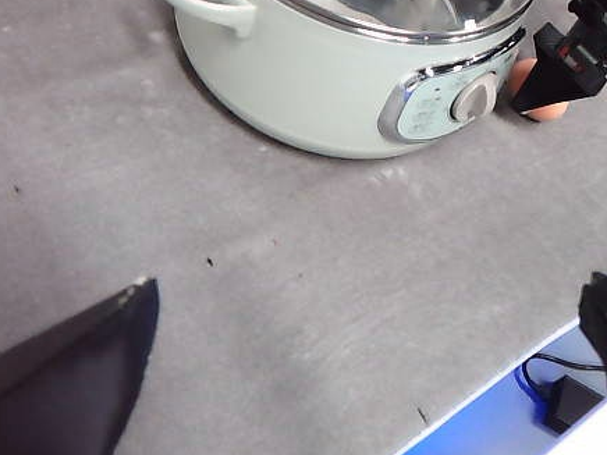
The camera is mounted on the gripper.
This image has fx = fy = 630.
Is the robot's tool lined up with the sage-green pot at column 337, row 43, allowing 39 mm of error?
yes

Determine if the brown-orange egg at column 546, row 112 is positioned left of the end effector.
no

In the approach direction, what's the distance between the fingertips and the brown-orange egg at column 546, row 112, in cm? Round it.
40 cm

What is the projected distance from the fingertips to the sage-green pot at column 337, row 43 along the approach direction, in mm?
245 mm

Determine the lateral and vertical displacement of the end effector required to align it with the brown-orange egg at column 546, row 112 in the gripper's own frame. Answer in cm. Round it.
right 14 cm, then down 7 cm

